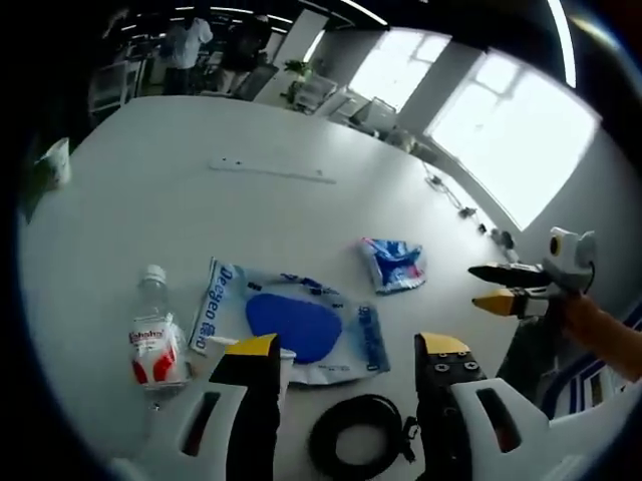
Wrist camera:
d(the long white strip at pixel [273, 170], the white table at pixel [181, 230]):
24.4 centimetres
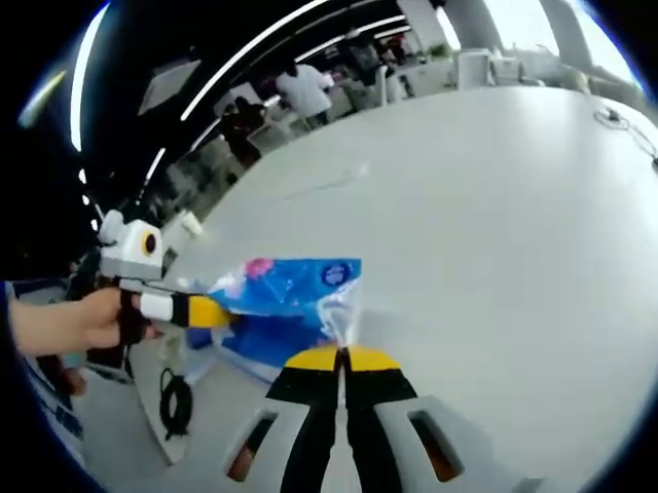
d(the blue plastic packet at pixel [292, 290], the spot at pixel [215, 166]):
510.8 centimetres
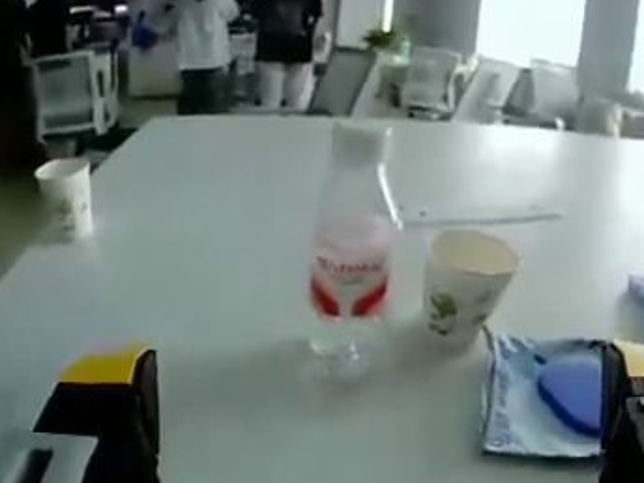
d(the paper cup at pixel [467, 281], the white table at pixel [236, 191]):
38.2 centimetres
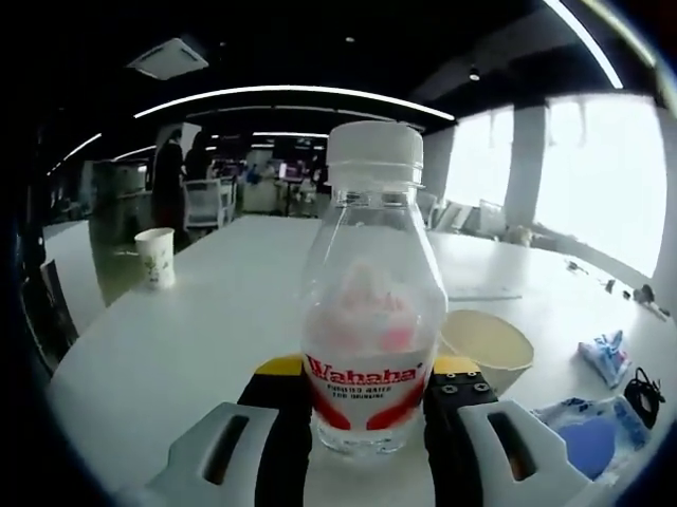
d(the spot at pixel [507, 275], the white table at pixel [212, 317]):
65.0 centimetres
